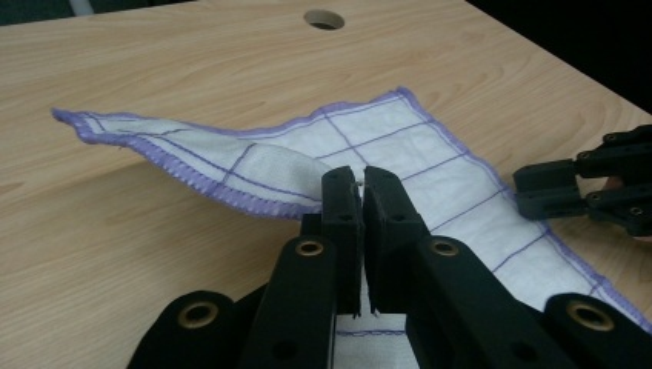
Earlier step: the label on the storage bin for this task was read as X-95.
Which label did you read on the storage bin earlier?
X-95
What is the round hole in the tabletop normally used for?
Passing cables through the desk
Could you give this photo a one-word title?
Cloth
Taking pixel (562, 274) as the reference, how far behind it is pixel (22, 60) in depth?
5.0cm
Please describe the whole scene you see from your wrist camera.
A white cloth with purple lines and a purple stitched border lies partly folded on a light wood-grain table. Black gripper fingers reach in over it from the bottom of the view, and another black gripper is at the cloth's right edge. There is a round hole in the tabletop near the far side.
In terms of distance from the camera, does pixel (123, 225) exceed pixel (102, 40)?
no
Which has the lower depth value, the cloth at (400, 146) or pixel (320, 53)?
the cloth at (400, 146)
